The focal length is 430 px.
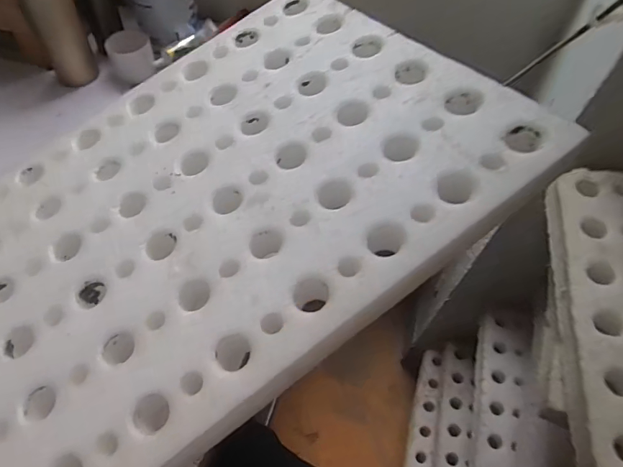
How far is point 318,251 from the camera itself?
32.8cm

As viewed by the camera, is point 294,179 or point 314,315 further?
point 294,179

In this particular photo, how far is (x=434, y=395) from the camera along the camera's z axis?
1.102 metres

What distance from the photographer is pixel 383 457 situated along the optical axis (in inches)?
48.34

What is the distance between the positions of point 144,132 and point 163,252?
0.522 feet

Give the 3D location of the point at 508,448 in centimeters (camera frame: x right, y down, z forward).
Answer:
(34.8, 38.7, 76.0)

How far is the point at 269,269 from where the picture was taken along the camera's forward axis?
0.324 m

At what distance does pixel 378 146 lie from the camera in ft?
1.241

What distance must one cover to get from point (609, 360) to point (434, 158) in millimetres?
278

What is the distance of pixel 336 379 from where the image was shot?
4.092ft

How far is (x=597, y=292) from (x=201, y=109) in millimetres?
462

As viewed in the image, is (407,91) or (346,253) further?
(407,91)

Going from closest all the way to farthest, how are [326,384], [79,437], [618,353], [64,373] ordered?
[79,437] → [64,373] → [618,353] → [326,384]

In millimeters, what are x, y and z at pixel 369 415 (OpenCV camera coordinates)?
(174, 561, 1269)

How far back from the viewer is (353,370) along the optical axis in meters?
1.285

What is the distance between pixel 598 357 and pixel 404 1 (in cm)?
67.5

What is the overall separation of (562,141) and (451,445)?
0.830m

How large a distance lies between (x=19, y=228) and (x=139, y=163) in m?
0.133

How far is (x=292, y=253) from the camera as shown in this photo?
329 millimetres

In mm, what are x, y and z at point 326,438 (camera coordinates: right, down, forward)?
(43, 594, 1173)

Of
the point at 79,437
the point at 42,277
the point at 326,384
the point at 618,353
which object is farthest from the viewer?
the point at 326,384

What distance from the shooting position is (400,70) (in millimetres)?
437

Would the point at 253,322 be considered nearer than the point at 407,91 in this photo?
Yes
